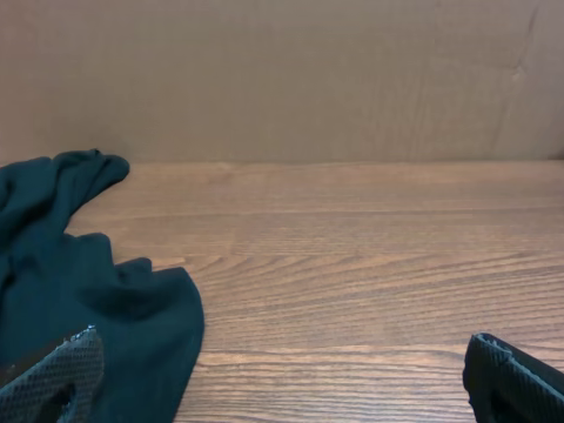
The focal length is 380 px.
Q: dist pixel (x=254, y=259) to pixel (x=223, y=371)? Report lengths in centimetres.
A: 14 centimetres.
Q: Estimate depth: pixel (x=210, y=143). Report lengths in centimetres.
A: 60 centimetres.
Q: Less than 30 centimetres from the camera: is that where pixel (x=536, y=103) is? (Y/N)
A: N.
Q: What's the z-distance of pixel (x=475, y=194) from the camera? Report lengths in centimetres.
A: 53 centimetres.
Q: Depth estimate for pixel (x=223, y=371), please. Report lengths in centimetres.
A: 28 centimetres.
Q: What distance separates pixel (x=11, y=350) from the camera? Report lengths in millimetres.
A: 269 millimetres.
